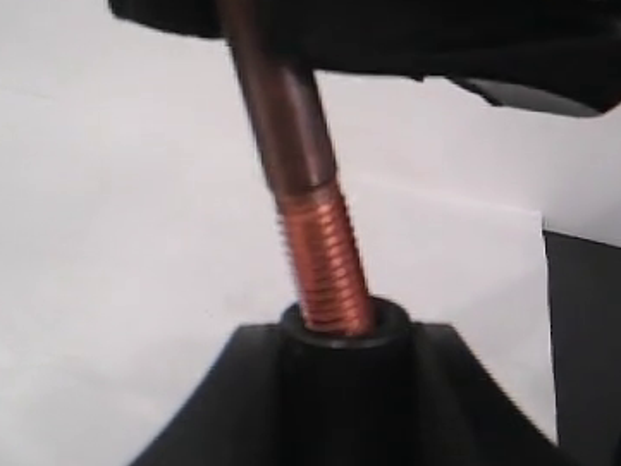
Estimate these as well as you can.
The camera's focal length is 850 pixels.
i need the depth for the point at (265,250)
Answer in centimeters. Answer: I'd say 63.1 cm.
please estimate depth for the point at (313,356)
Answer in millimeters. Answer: Somewhere near 105 mm.
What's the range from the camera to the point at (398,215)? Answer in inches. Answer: Somewhere near 28.4 in.
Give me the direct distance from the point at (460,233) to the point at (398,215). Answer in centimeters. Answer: Just about 5.4 cm.
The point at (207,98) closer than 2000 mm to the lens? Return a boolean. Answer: True
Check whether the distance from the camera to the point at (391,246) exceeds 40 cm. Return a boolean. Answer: True
